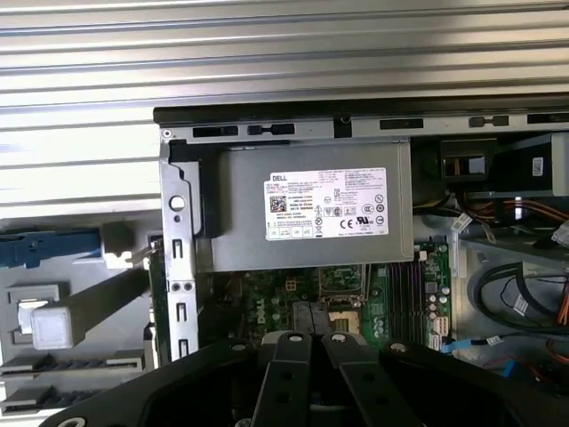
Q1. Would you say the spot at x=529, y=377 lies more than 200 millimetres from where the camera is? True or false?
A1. True

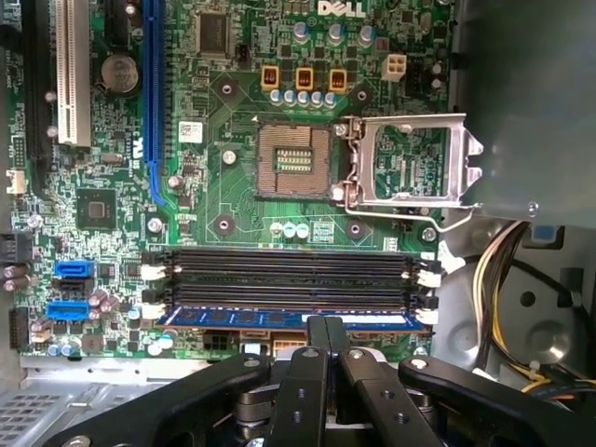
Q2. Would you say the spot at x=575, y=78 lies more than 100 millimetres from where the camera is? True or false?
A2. True

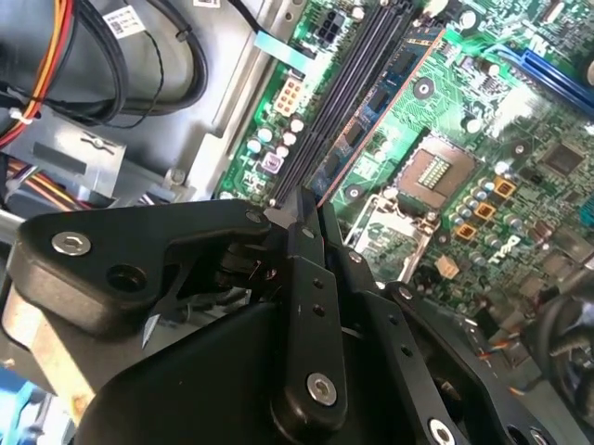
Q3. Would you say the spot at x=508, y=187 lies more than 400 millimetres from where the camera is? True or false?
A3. False

